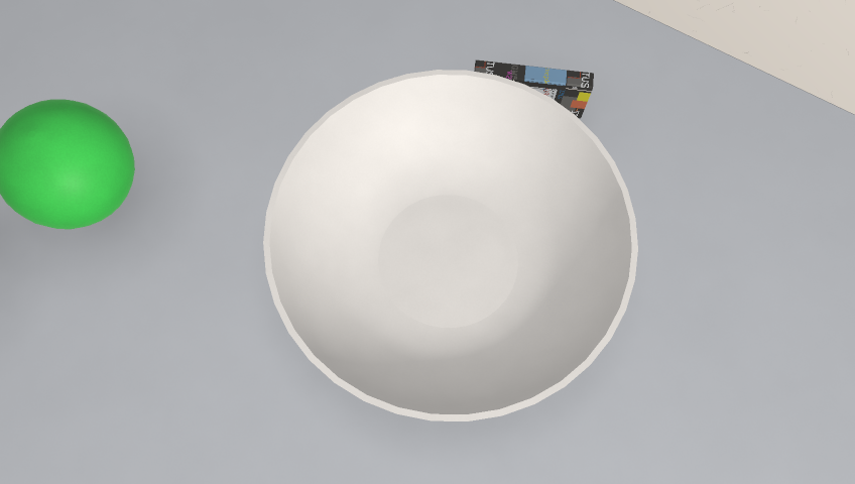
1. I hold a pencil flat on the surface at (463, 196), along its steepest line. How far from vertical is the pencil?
86 degrees
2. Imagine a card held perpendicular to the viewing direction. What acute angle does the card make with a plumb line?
70 degrees
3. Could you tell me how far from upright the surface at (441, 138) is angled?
50 degrees
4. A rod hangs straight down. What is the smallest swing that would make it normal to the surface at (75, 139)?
35 degrees
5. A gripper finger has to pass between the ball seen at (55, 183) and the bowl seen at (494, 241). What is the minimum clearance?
8.1 centimeters
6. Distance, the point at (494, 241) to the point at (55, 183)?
22.0 centimeters
